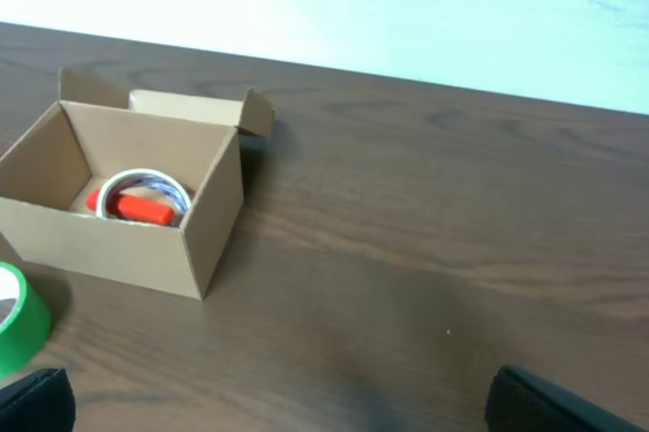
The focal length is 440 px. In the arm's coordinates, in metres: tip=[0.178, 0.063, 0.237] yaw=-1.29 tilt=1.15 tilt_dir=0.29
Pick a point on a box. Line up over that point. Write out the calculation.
Box: at (115, 128)
Going straight down, the gripper lands: below the picture
Gap right in the picture ≈ -0.173 m
Gap up in the picture ≈ 0.345 m
Picture right, in the arm's axes = (cos(yaw), sin(yaw)) = (cos(-1.29), sin(-1.29)) = (0.277, -0.961)
Picture up, in the arm's axes = (-sin(yaw), cos(yaw)) = (0.961, 0.277)
Move = gap right × picture right + gap up × picture up = -0.173 × (0.277, -0.961) + 0.345 × (0.961, 0.277) = (0.284, 0.262) m
Target = tip + move = (0.178, 0.063) + (0.284, 0.262) = (0.462, 0.325) m
Distance to move = √(0.284² + 0.262²) = 0.386 m
Lined up before the move (within 0.02 m)? 0.386 ≥ 0.02, so no
